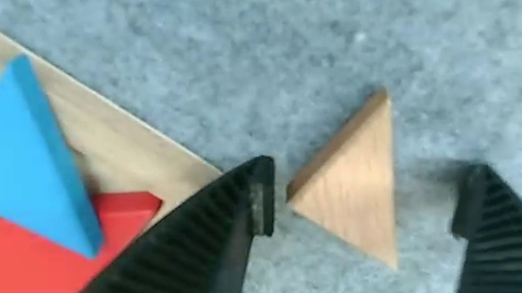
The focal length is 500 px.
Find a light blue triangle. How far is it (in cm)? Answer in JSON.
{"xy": [13, 167], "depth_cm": 10.5}
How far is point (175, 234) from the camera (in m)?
0.093
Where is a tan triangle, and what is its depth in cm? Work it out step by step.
Location: (341, 192)
Edge pixels: (291, 182), (394, 178)
Span in pixels = sqrt((394 - 291)^2 + (182 - 178)^2) = 103 px
True span: about 2.4 cm
Depth = focal length * true span / span in pixels = 500 * 2.4 / 103 = 11.7 cm
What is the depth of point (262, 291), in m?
0.142
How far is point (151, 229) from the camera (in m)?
0.094
